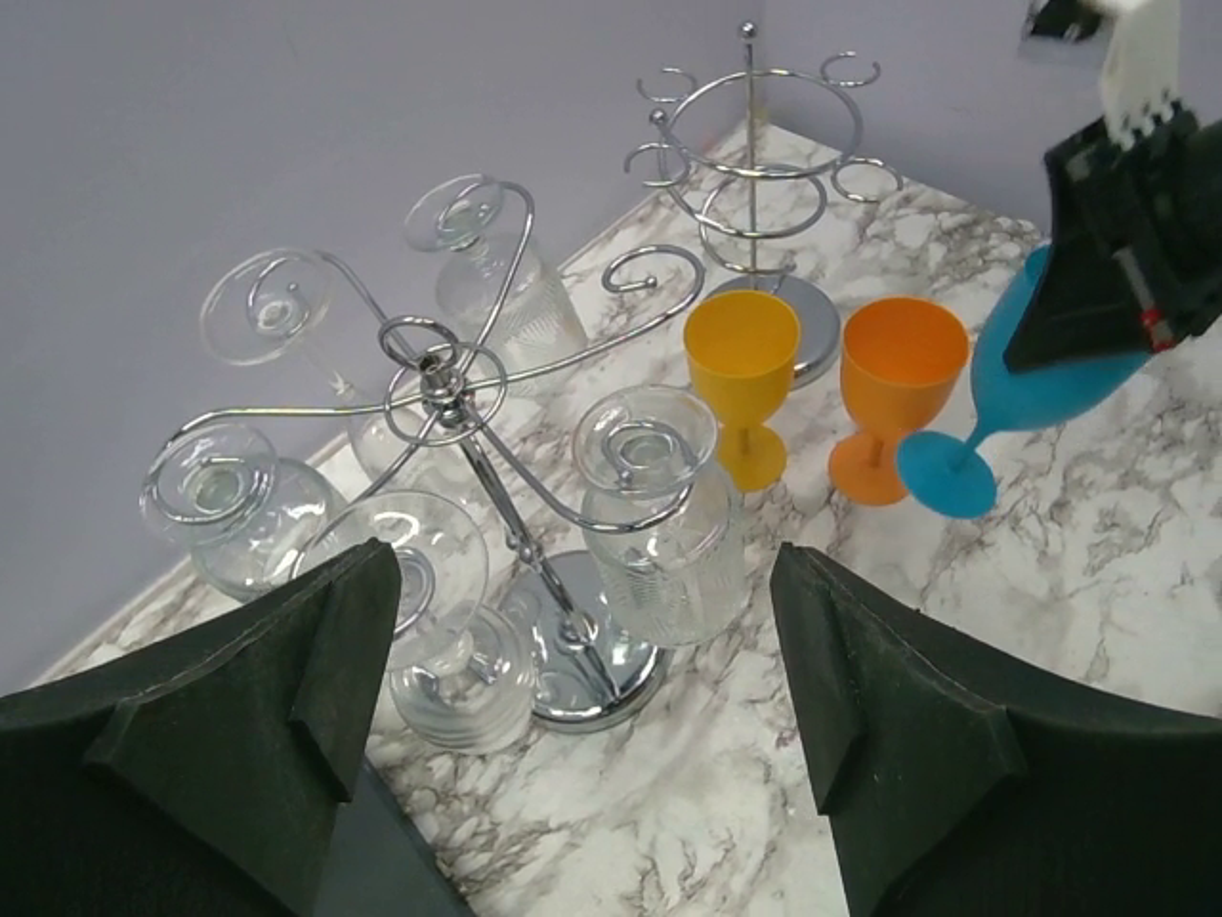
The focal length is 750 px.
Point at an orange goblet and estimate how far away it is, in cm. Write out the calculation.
Location: (905, 344)
Opposite edges: (840, 378), (933, 419)
Span in pixels = √((933 − 840)² + (419 − 378)²) = 102 px
Physical span ≈ 7.1 cm
Distance = focal length × physical span ÷ span in pixels = 750 × 7.1 ÷ 102 = 52.2 cm
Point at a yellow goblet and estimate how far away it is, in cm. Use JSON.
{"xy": [739, 335], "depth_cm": 57.0}
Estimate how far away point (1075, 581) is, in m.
0.572
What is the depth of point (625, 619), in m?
0.349
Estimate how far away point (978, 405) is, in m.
0.450
